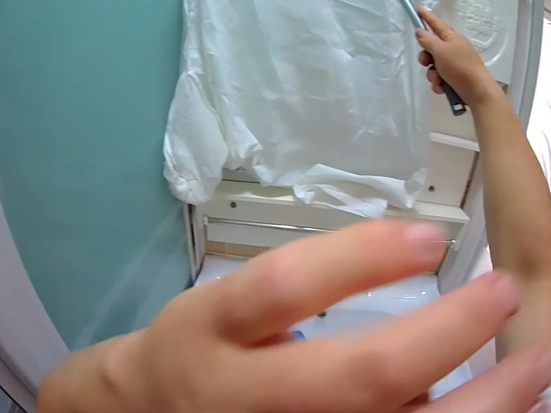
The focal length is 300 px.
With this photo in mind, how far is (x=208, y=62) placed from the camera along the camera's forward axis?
60.2 cm

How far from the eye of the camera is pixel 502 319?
55 mm

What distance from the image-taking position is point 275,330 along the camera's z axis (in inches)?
2.39

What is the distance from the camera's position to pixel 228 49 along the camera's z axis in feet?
2.064

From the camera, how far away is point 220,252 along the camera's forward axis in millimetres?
1006

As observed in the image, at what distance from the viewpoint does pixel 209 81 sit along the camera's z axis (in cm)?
62.4

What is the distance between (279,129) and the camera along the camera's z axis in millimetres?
693

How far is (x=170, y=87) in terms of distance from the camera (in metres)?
0.590
